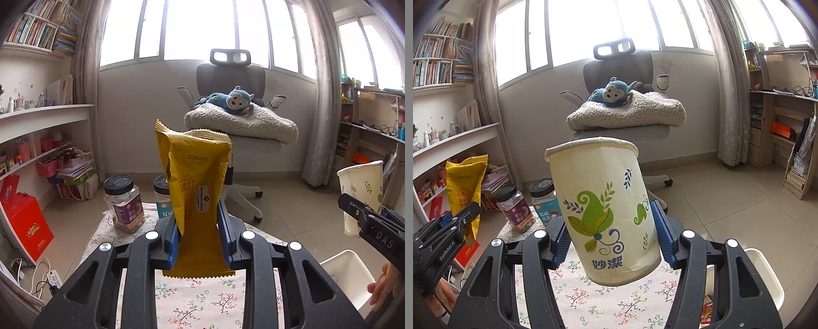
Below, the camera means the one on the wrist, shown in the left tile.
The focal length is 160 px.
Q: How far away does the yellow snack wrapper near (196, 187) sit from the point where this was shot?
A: 9.8 centimeters
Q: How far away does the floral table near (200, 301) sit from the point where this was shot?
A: 24.3 centimeters
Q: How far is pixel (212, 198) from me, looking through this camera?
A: 10.0 centimeters
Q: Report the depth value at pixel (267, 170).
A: 142.7 centimeters
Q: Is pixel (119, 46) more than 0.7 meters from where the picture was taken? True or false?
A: true
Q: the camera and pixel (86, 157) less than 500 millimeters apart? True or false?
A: false
